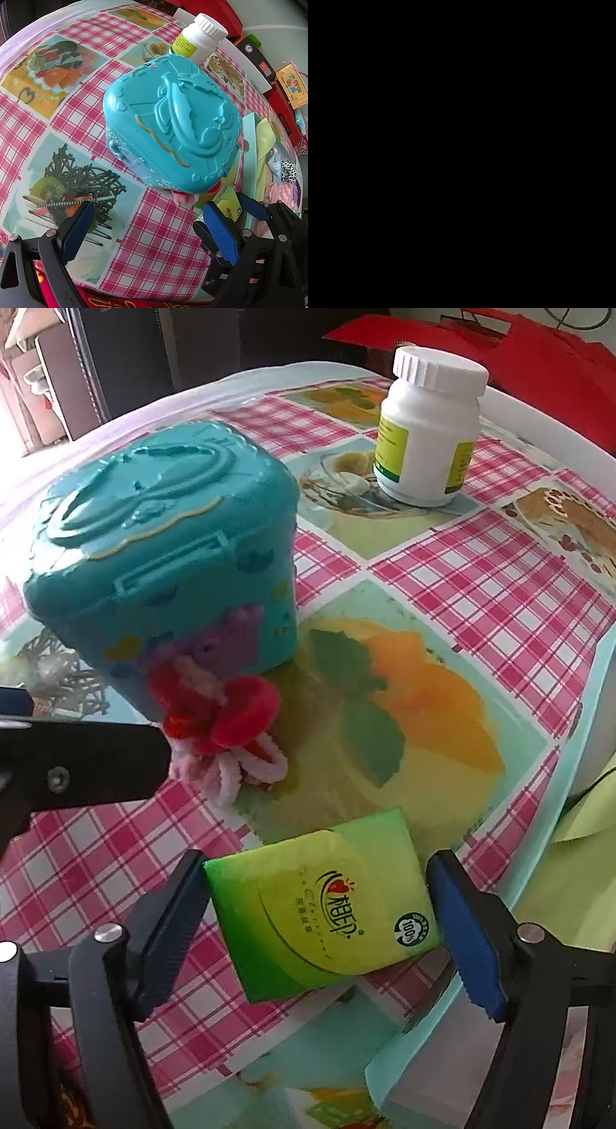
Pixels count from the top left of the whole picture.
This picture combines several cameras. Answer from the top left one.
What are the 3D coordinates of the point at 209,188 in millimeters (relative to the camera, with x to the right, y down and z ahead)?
(29, 18, 71)

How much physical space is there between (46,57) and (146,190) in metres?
0.217

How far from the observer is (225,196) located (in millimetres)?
152

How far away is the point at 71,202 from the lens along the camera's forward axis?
0.111 metres

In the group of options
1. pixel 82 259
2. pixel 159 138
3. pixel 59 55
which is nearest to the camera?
pixel 159 138

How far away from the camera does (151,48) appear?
199mm

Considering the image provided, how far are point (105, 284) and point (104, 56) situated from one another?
0.896ft

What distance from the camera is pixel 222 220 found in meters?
0.079

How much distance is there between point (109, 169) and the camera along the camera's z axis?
13.5 cm

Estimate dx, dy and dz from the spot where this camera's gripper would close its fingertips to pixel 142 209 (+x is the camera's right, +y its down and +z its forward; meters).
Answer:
(-0.006, 0.011, 0.007)

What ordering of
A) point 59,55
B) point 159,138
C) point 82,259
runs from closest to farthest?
point 159,138
point 82,259
point 59,55

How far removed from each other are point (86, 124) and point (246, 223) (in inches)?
9.16

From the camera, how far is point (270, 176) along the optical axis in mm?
207

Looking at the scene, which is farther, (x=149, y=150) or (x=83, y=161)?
(x=83, y=161)

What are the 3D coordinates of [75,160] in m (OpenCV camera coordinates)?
(-0.075, 0.005, 0.124)

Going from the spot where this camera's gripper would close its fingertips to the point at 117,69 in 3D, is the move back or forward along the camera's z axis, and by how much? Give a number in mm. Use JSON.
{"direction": "forward", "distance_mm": 35}

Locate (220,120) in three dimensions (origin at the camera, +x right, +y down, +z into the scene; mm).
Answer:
(39, -20, 78)

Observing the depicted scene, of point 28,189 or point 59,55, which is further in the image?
point 59,55

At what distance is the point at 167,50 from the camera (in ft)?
0.703

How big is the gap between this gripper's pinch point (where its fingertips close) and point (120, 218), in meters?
0.031

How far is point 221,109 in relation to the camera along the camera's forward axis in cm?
7.9

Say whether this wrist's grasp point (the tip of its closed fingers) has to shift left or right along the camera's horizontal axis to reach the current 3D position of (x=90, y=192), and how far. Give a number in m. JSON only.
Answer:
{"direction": "left", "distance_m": 0.053}

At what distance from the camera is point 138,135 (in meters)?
0.064

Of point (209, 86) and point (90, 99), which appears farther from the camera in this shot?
point (90, 99)

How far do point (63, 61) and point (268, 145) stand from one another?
13.37 inches

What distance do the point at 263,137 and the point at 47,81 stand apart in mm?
341

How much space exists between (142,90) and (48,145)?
4.36 inches
